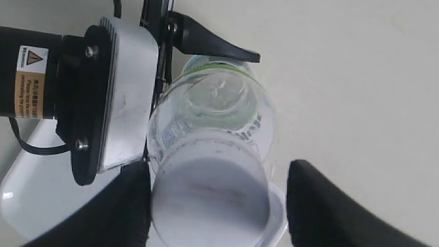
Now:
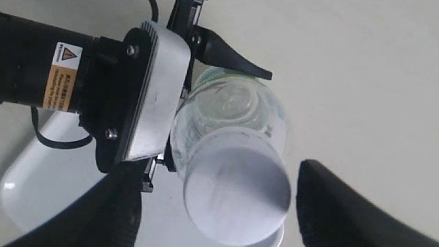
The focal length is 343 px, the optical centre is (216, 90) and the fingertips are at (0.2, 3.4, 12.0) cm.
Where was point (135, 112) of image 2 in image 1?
[104, 119]
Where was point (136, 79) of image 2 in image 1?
[101, 82]
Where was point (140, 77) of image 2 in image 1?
[104, 80]
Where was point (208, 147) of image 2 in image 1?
[176, 159]
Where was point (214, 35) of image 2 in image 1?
[191, 21]
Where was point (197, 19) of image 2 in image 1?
[172, 4]
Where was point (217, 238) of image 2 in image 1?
out of view
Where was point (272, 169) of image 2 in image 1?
[249, 183]
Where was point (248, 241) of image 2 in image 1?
out of view
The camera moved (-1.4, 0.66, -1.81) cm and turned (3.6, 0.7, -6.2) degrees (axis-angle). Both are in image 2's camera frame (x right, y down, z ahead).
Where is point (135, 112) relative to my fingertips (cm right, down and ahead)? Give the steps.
Same point in image 1: (104, 119)
Lens distortion: small
With the camera's turn undone = (104, 119) rotated by (-3.6, -0.7, 6.2) degrees = (95, 128)
Parallax in x = 95 - 135 = -40 px
Pixels from centre = 95 - 216 = -121 px
Depth = (focal length × move right - pixels from centre × move ahead) / parallax = (343 × (-1.4) - (-121) × (-1.81)) / (-40) = (-480.2 - 219.01) / (-40) = -699.21 / (-40) = 17.5 cm
Right of the camera = (x - centre x) × depth / focal length = (135 - 216) × 17.5 / 343 = -4.1 cm
Down from the camera = (y - centre y) × depth / focal length = (112 - 90) × 17.5 / 343 = 1.1 cm
From the fingertips = (right, down, depth) - fingertips = (-4.1, 1.1, 17.5) - (0.2, 3.4, 12.0) = (-4.3, -2.3, 5.5) cm
Would closing now pinch that exact spot? no
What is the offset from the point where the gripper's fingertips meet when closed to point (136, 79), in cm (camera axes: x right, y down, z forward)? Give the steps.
Same point in image 1: (101, 82)
Lens distortion: small
With the camera's turn undone = (101, 82) rotated by (-3.6, -0.7, 6.2) degrees = (97, 91)
Parallax in x = 97 - 136 = -39 px
Pixels from centre = 97 - 216 = -119 px
Depth = (focal length × move right - pixels from centre × move ahead) / parallax = (343 × (-1.4) - (-119) × (-1.81)) / (-39) = (-480.2 - 215.39) / (-39) = -695.59 / (-39) = 17.8 cm
Right of the camera = (x - centre x) × depth / focal length = (136 - 216) × 17.8 / 343 = -4.2 cm
Down from the camera = (y - centre y) × depth / focal length = (79 - 90) × 17.8 / 343 = -0.6 cm
From the fingertips = (right, down, depth) - fingertips = (-4.2, -0.6, 17.8) - (0.2, 3.4, 12.0) = (-4.4, -4.0, 5.8) cm
Would closing now pinch that exact spot? no
